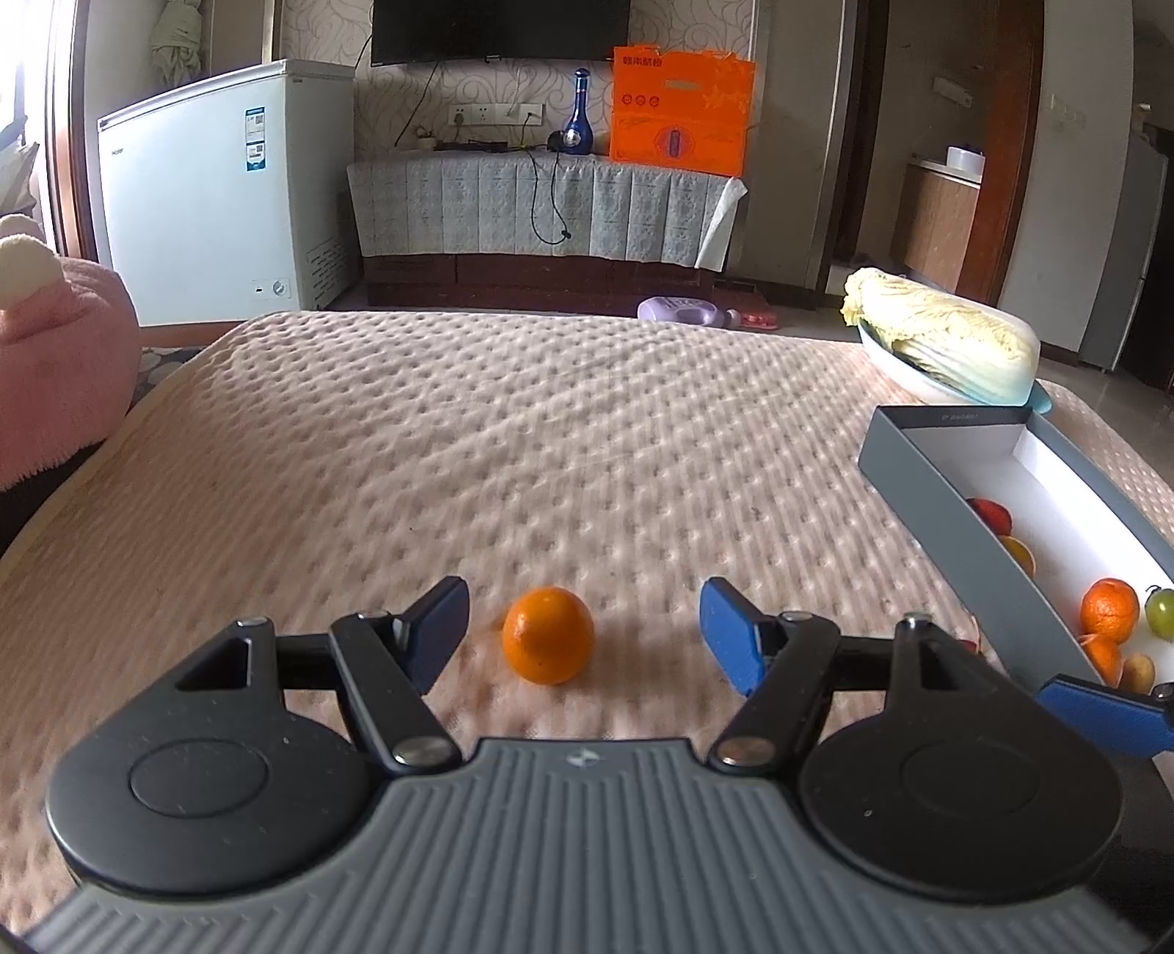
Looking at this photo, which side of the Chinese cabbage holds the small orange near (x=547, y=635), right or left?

left

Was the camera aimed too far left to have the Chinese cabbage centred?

yes

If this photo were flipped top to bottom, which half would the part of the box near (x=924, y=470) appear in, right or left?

right

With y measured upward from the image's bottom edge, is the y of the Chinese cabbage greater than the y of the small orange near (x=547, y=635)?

yes

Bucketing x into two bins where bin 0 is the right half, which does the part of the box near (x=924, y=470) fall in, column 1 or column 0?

column 0

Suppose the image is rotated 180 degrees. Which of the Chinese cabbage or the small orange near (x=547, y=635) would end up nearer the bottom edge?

the Chinese cabbage

